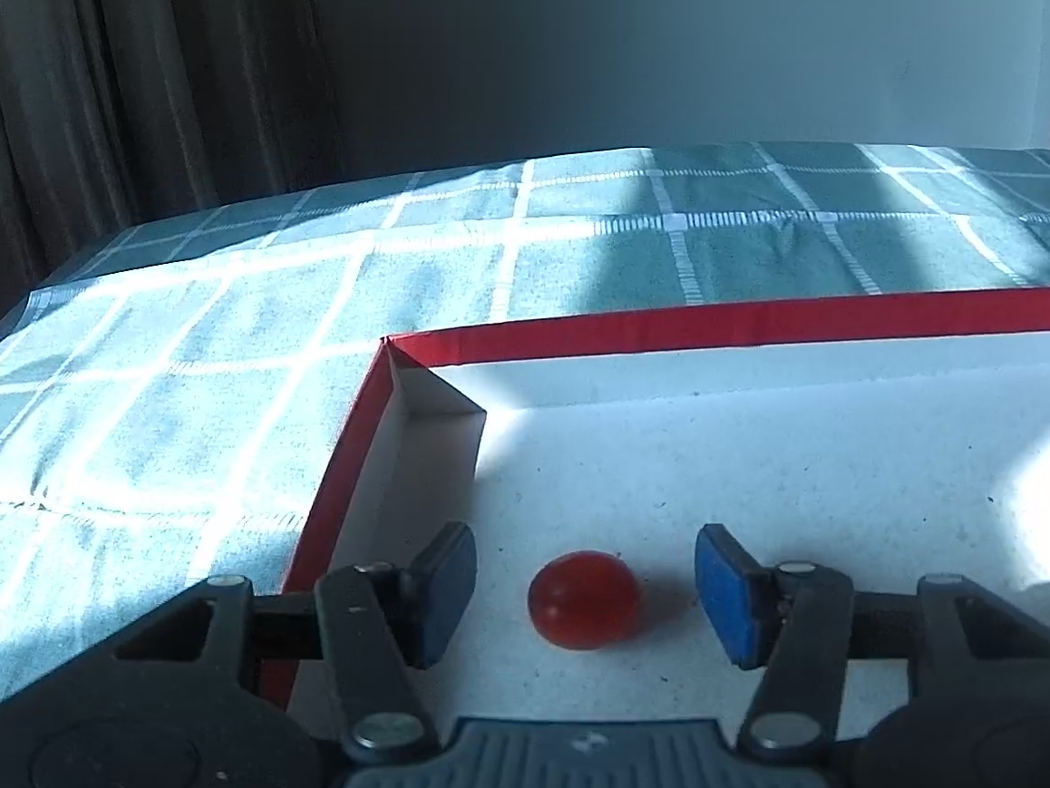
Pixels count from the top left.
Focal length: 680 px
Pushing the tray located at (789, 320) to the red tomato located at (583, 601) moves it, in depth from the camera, closer
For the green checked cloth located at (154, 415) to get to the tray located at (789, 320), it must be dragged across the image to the right.
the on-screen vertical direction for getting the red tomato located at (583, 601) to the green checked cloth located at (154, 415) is up
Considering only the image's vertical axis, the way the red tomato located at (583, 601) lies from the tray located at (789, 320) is down.
